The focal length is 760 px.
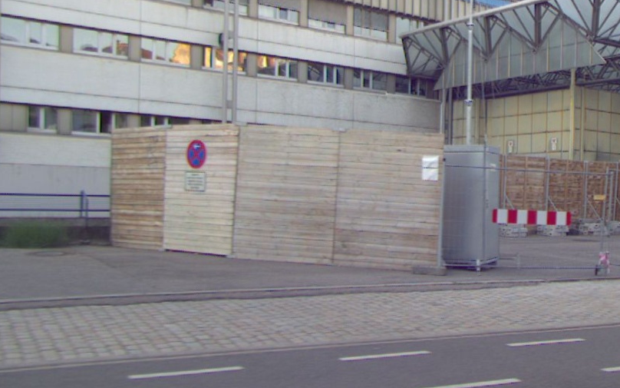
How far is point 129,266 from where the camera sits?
13.2 m

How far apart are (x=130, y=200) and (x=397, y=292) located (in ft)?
25.6

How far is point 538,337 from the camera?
8.16m

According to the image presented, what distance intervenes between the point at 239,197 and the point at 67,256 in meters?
3.13

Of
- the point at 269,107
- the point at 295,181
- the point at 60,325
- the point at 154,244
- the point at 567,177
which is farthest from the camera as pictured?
the point at 269,107

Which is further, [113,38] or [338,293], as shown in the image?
[113,38]

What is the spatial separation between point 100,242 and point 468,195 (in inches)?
323

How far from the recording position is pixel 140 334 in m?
8.50

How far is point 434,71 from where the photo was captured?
1536 inches

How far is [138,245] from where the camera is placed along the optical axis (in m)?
16.8

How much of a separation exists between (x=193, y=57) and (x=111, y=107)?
3977 millimetres

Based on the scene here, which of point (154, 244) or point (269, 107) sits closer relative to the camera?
point (154, 244)

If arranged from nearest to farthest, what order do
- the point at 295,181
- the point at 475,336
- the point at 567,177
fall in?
the point at 475,336 < the point at 295,181 < the point at 567,177

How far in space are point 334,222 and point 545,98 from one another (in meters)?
22.1

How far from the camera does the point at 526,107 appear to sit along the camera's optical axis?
113 feet

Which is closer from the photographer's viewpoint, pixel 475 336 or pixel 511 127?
pixel 475 336

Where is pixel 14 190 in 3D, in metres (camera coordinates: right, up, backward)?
(-7.42, 0.06, -21.22)

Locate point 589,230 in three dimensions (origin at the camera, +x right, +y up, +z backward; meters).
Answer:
(9.64, -1.21, -24.94)

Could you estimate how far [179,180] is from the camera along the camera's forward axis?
52.0 ft

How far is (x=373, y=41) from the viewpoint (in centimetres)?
3737

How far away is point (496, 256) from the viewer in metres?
16.1

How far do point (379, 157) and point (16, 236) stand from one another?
25.3 ft

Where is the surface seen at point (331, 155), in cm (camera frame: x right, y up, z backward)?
(44, 69, -1444)
